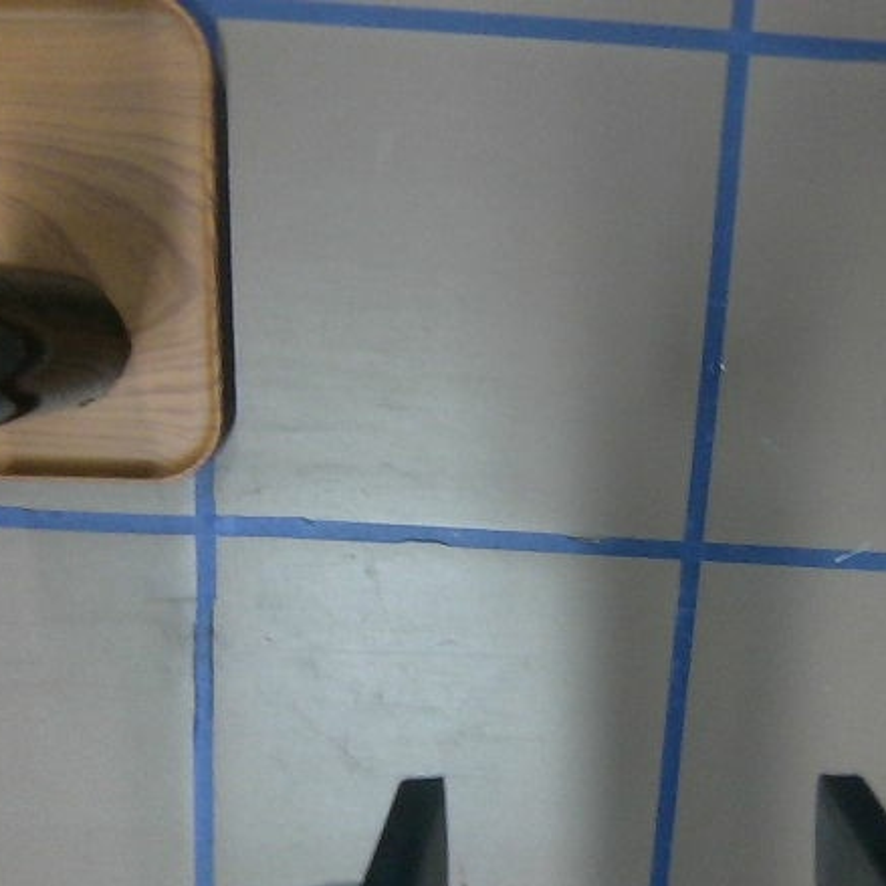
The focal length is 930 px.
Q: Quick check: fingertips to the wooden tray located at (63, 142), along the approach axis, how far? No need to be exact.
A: 11 inches
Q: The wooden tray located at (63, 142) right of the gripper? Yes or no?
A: no
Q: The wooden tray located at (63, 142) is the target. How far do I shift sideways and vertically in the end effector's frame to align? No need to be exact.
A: left: 9 inches; up: 7 inches
